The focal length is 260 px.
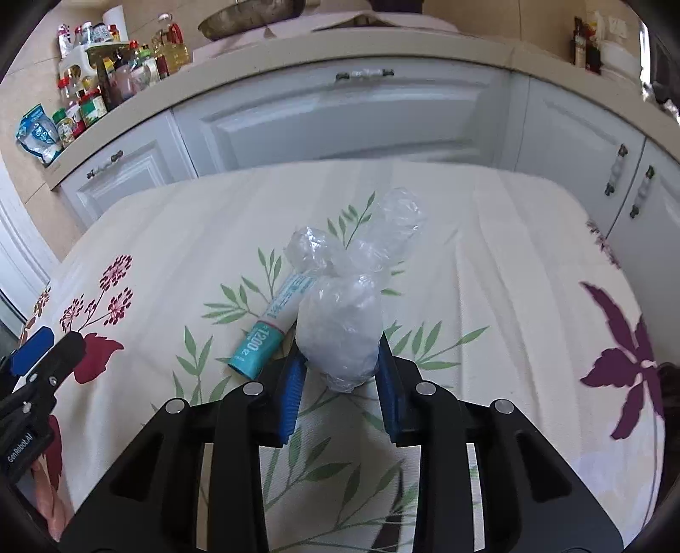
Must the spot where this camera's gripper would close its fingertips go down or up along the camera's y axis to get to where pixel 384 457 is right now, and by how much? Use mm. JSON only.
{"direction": "down", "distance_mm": 46}

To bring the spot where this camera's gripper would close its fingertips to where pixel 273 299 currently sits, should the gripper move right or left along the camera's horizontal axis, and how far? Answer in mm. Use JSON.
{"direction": "left", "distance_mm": 43}

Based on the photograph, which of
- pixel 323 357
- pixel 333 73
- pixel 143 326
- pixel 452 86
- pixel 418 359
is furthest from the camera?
pixel 452 86

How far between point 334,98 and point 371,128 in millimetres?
109

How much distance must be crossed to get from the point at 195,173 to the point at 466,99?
2.170ft

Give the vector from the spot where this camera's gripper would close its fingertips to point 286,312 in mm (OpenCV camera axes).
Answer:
(-32, -16, 15)

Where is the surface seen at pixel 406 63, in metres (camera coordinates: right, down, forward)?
(0.137, -0.441, 0.403)

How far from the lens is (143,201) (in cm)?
32.5

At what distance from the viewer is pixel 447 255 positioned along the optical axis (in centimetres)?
17.1

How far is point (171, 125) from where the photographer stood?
385 millimetres

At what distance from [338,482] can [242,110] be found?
56.8 cm

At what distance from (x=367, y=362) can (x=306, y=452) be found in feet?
0.180

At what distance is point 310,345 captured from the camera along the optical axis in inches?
3.86

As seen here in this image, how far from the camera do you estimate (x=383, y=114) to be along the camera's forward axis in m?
0.491

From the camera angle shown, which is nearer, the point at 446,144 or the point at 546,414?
the point at 546,414

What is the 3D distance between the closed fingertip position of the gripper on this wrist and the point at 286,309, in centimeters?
4.0

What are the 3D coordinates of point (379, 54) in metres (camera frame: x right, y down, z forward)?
(0.077, -0.437, 0.382)

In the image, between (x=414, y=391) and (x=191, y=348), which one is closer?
(x=414, y=391)

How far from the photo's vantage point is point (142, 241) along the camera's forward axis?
0.792 feet

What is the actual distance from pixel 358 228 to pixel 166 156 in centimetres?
49.7

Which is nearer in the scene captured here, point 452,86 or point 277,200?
point 277,200

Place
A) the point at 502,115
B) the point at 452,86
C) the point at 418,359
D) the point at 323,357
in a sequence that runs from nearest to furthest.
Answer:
the point at 323,357
the point at 418,359
the point at 452,86
the point at 502,115

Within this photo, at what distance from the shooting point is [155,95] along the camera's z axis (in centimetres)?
32.0

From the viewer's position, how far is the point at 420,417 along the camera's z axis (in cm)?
6.9

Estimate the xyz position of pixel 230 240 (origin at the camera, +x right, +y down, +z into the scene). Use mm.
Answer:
(-96, -30, 212)

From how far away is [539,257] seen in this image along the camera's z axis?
157 mm

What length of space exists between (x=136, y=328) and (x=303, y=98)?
48.8 cm
